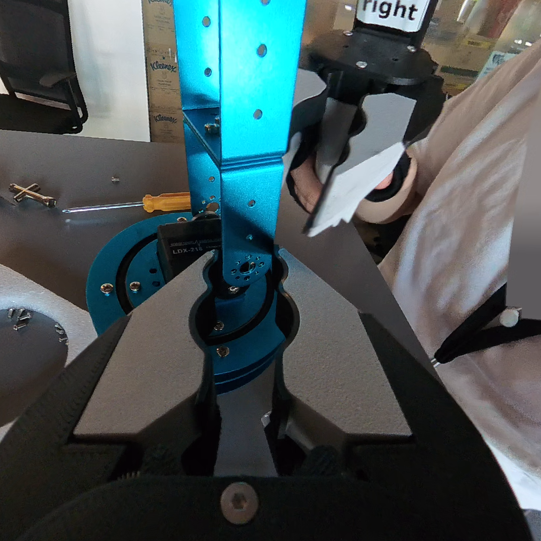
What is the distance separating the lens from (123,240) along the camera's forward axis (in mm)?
184

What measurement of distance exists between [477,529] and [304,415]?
0.104ft

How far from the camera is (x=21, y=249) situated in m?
0.258

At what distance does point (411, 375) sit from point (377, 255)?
42.6 cm

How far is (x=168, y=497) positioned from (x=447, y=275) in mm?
344

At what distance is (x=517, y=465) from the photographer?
281mm

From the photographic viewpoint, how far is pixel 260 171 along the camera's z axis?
0.106m

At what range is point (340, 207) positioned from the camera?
0.463 ft

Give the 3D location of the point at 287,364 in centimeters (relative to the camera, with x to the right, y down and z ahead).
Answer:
(0.4, 2.3, 7.8)

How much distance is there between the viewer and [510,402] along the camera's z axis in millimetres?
283

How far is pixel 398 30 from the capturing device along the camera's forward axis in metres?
0.205

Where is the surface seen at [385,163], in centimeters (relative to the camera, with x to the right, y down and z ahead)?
(5.2, -4.9, 15.1)

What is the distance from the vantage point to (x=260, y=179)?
0.355 feet

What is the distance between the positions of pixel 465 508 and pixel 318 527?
1.02 inches

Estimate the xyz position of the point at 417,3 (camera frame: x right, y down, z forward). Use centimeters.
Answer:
(8.0, -14.8, 18.8)

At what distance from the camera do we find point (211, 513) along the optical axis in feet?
0.155
